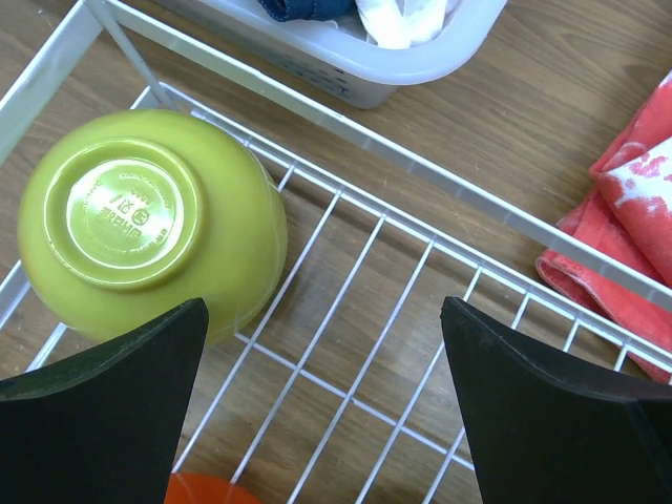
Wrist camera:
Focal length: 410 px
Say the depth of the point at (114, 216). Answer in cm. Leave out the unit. 13.8
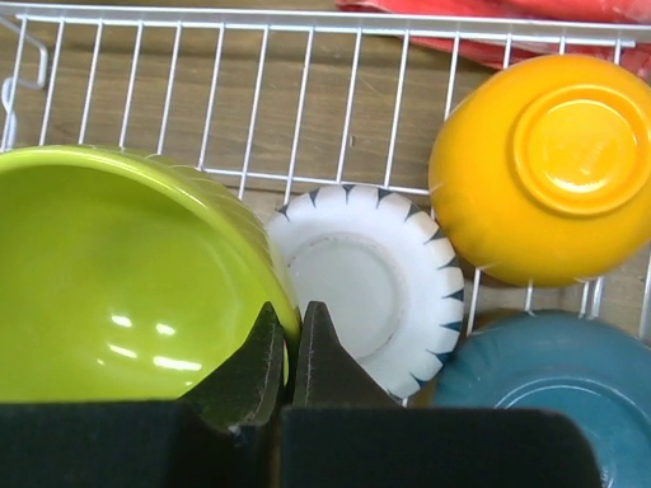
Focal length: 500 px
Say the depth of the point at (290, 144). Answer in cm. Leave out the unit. 32.0
